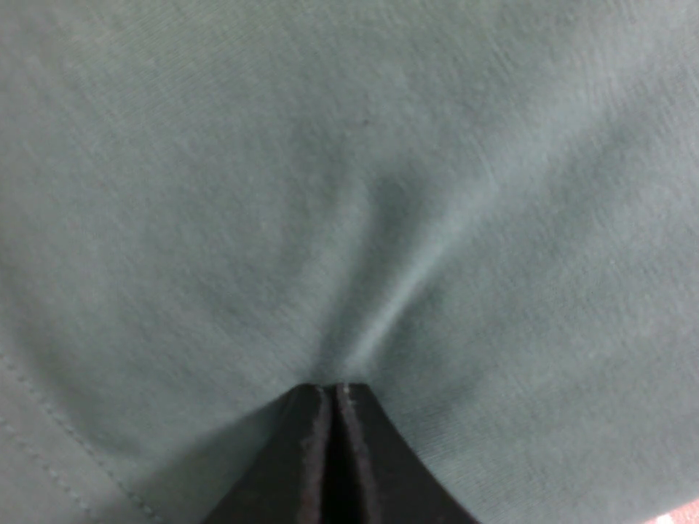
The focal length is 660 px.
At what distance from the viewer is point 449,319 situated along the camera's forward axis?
109 millimetres

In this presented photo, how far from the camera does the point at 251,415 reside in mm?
111

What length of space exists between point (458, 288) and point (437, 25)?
0.041m

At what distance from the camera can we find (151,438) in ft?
0.362

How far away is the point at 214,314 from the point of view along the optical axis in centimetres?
10.4

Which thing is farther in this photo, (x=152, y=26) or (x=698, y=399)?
(x=698, y=399)

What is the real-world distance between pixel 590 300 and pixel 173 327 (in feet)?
0.225

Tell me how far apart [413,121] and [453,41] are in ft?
0.042

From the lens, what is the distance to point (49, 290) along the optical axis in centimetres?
10.2

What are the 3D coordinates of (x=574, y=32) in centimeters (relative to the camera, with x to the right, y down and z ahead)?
(3.3, -3.4, 9.9)

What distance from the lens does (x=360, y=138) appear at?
100mm

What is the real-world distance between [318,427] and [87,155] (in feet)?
0.177

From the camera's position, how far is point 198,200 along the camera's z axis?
3.99 inches

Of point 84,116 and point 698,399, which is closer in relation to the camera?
point 84,116

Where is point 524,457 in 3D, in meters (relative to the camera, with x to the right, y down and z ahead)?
(0.031, 0.034, 0.117)

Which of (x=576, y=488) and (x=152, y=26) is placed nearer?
(x=152, y=26)

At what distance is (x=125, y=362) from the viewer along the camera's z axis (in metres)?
0.105

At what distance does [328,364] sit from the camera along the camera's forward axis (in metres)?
0.110

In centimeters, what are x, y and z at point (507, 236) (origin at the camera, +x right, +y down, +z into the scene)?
(2.5, -0.4, 10.7)

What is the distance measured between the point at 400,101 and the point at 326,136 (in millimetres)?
12
